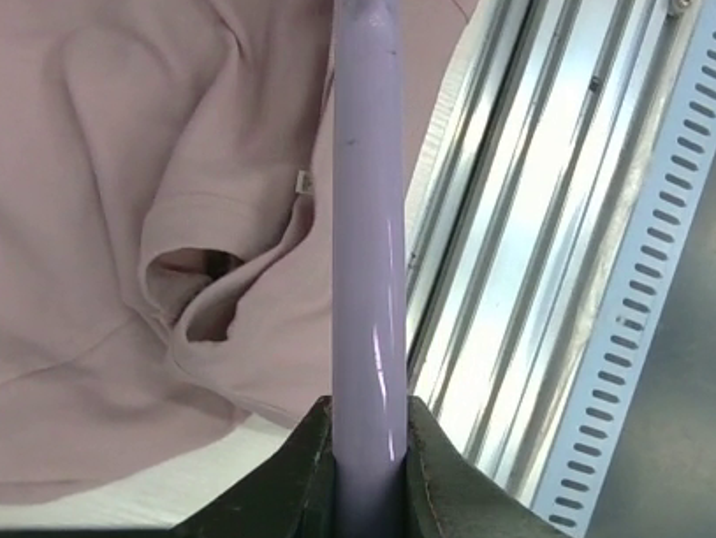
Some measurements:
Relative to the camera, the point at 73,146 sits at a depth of 0.324 meters.
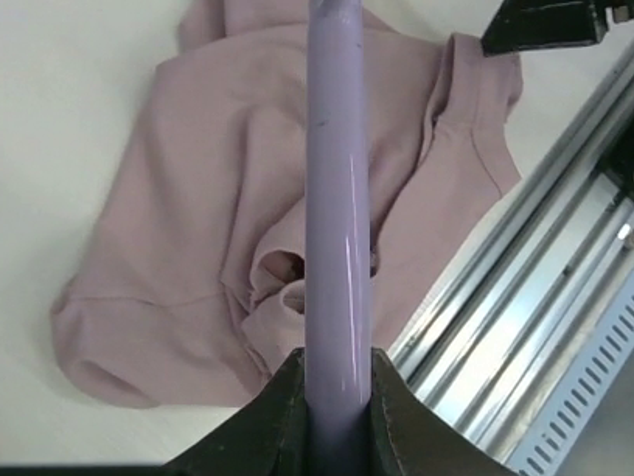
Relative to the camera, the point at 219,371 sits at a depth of 0.383 meters.
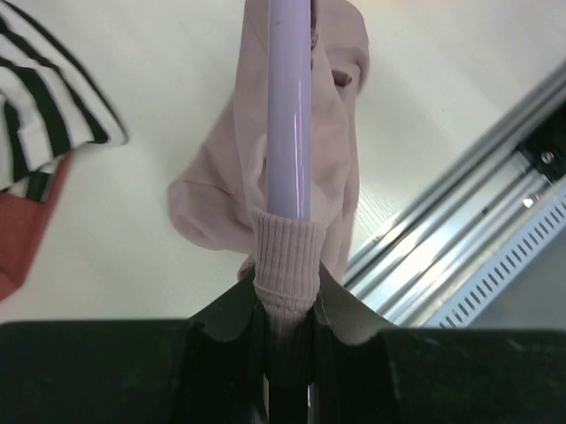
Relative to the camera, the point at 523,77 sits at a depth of 0.460 meters.
